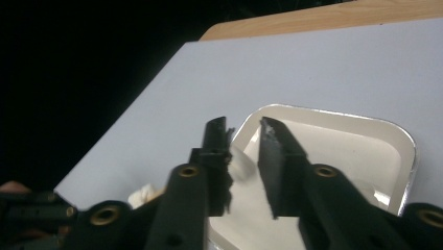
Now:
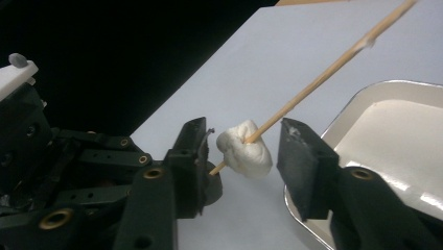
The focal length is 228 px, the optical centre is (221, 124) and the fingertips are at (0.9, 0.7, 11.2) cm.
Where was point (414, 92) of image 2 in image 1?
[284, 113]
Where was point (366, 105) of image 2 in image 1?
[255, 127]
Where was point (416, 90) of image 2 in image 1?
[285, 111]
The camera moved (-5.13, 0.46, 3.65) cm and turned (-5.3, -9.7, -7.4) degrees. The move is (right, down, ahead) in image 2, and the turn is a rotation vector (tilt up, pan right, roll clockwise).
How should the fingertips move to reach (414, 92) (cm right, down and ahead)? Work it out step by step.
Match in image 1: (284, 113)
Lens distortion: small
Without the rotation = (284, 113) rotated by (5.3, 9.7, 7.4) degrees = (331, 102)
Disparity in x = 331 - 414 = -83 px
Pixels from centre = 331 - 221 = 110 px
Depth = (focal length · move right - pixels from centre · move ahead) / disparity = (228 · (-5.13) - 110 · 3.65) / (-83) = (-1169.64 - 401.5) / (-83) = -1571.14 / (-83) = 18.9 cm
Right of the camera ≈ 16.2 cm
Down from the camera ≈ -2.7 cm
From the fingertips = (right, down, depth) - fingertips = (16.2, -2.7, 18.9) - (0.9, 0.7, 11.2) = (15.3, -3.4, 7.7) cm
Between the fingers? no
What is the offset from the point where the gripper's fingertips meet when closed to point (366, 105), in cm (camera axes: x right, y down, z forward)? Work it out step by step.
Match in image 1: (255, 127)
Lens distortion: small
Without the rotation = (255, 127) rotated by (5.3, 9.7, 7.4) degrees = (297, 113)
Disparity in x = 297 - 366 = -69 px
Pixels from centre = 297 - 221 = 76 px
Depth = (focal length · move right - pixels from centre · move ahead) / disparity = (228 · (-5.13) - 76 · 3.65) / (-69) = (-1169.64 - 277.4) / (-69) = -1447.04 / (-69) = 21.0 cm
Right of the camera ≈ 13.5 cm
Down from the camera ≈ -1.8 cm
From the fingertips = (right, down, depth) - fingertips = (13.5, -1.8, 21.0) - (0.9, 0.7, 11.2) = (12.6, -2.5, 9.8) cm
Between the fingers? no
